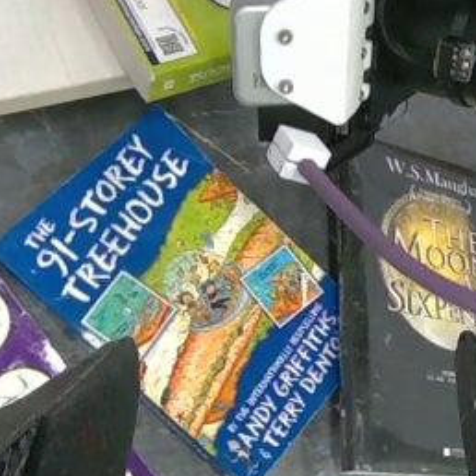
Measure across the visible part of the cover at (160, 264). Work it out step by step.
Physical size: about 19.6 cm
Edge pixels: (74, 178), (313, 416)
Size in pixels = sqrt((313 - 74)^2 + (416 - 178)^2) = 337 px
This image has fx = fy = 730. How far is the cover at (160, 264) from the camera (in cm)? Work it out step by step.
Depth = focal length * physical size / size in pixels = 730 * 19.6 / 337 = 42.5 cm
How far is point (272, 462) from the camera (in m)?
0.405
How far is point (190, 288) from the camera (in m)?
0.422
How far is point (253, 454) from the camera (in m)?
0.403
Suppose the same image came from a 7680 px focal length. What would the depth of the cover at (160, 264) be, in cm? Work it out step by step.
Depth = focal length * physical size / size in pixels = 7680 * 19.6 / 337 = 446.7 cm
